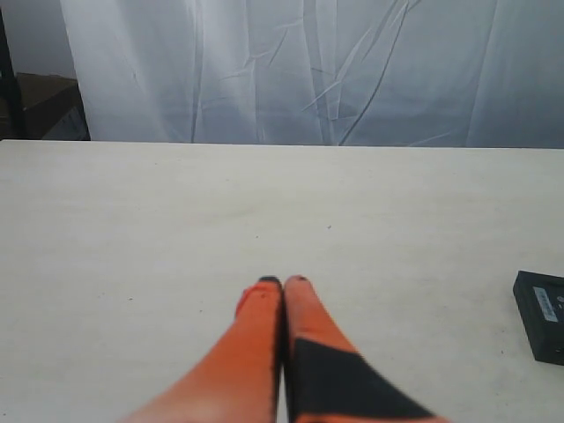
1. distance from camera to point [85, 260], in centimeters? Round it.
roughly 44 centimeters
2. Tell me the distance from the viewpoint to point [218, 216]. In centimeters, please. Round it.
roughly 52 centimeters
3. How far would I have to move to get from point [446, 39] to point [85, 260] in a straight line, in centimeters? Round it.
roughly 67 centimeters
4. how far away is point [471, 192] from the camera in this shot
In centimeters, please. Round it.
roughly 59 centimeters
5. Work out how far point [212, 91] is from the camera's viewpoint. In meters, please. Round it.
roughly 0.81 meters
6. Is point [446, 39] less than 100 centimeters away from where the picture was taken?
yes
